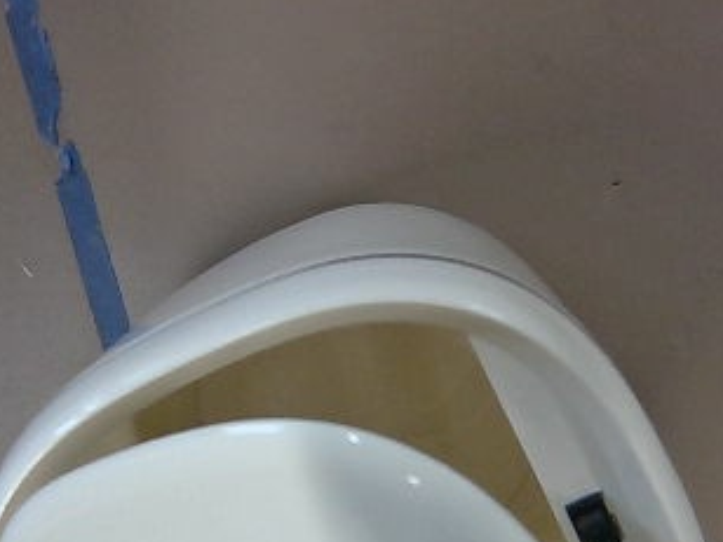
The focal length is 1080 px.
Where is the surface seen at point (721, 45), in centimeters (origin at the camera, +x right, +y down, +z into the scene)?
(10.0, -6.2, 30.1)

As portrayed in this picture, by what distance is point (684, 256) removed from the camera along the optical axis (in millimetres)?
314

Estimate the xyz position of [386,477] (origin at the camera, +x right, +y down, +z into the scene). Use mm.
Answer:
(4, 31, 159)

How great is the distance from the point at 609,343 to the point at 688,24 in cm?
9.3

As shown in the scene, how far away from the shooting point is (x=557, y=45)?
0.30m

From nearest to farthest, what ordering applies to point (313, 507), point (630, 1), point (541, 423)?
point (313, 507) < point (541, 423) < point (630, 1)

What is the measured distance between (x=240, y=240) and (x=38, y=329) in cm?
6.6

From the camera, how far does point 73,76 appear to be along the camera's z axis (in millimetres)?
309

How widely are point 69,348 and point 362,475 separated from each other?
18.7 centimetres

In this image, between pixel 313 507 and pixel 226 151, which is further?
pixel 226 151

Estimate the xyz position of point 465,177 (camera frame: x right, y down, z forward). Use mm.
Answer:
(30, -27, 311)

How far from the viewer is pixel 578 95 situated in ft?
1.00

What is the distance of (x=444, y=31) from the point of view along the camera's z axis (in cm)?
30.3

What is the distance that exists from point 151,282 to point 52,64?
6.6 centimetres

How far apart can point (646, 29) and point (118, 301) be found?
0.17 metres

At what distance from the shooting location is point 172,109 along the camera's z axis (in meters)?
0.31

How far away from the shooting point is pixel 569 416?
7.40 inches

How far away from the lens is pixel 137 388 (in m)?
0.18

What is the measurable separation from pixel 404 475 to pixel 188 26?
184 mm

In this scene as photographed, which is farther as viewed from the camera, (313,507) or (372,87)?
(372,87)

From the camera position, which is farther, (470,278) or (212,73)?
(212,73)

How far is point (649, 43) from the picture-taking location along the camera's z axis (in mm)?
302

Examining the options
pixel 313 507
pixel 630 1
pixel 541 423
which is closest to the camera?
pixel 313 507
